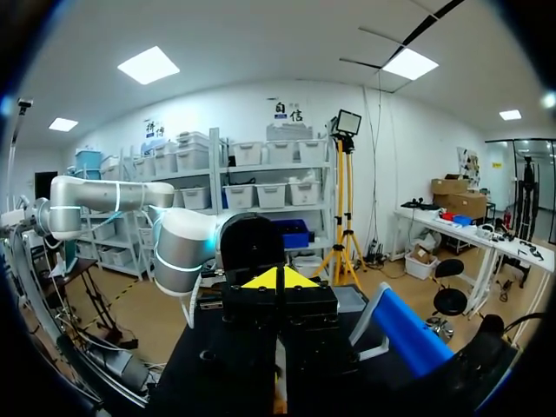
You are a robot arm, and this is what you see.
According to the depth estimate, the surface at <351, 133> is 5.1ft from the camera.
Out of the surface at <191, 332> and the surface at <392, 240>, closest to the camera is the surface at <191, 332>.
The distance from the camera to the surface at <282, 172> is 7.2ft.
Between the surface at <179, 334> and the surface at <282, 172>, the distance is 6.8ft.
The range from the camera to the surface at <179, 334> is 3.6ft.
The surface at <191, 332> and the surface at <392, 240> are 9.5ft apart.
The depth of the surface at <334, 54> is 4.9ft.
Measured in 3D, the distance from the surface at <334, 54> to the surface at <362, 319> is 7.5ft.
